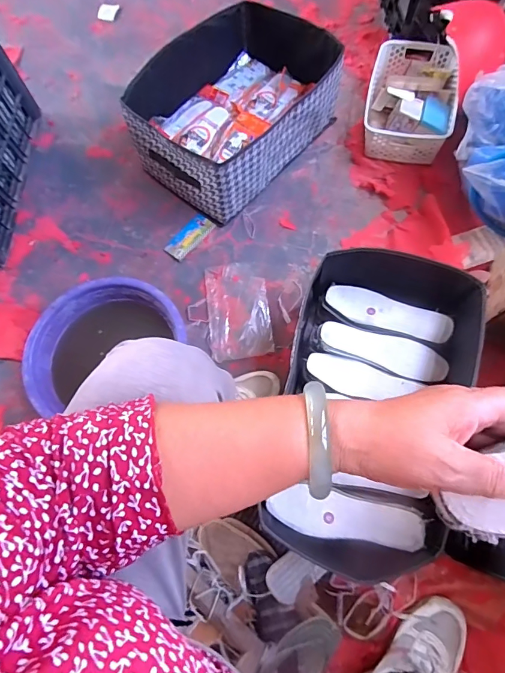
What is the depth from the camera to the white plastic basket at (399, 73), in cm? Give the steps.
Edges: (408, 40), (408, 164)
True size across the line of sight: about 30.1 cm
Apparent size = 164 - 40 = 124 px
Focal length: about 410 px
Distance from the camera = focal length * true size / apparent size = 410 * 30.1 / 124 = 99.5 cm
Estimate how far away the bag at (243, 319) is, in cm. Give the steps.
Edges: (231, 263), (245, 358)
True size across the line of sight: about 20.2 cm
Apparent size = sqrt((245 - 231)^2 + (358 - 263)^2) = 96 px
Distance from the camera = focal length * true size / apparent size = 410 * 20.2 / 96 = 86.3 cm
